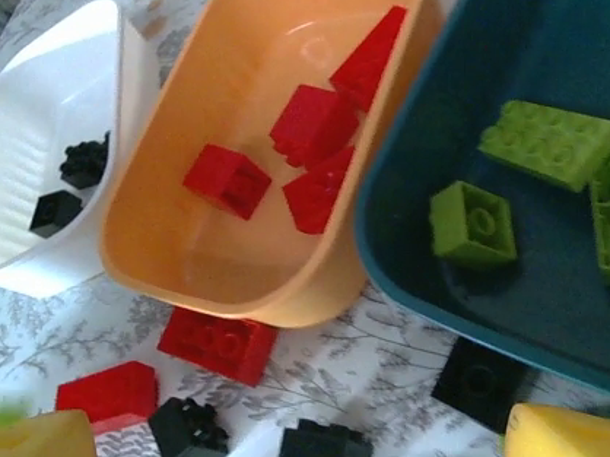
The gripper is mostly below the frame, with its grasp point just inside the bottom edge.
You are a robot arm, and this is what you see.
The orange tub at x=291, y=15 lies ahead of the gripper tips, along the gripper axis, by 36 cm.
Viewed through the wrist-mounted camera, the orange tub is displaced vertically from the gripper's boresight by 3 cm up.
